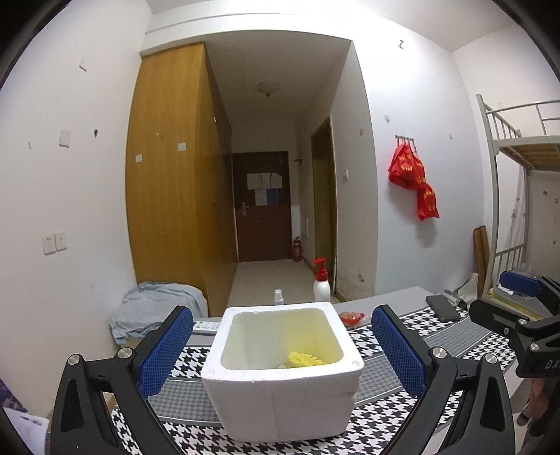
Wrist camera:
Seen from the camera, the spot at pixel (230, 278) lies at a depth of 279.8cm.
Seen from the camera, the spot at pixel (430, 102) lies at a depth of 131.7cm.
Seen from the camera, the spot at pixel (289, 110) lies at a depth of 297.6cm.
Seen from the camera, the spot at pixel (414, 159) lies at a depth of 130.0cm.
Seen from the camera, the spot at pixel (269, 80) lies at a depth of 201.5cm.
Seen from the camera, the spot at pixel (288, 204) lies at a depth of 400.2cm.
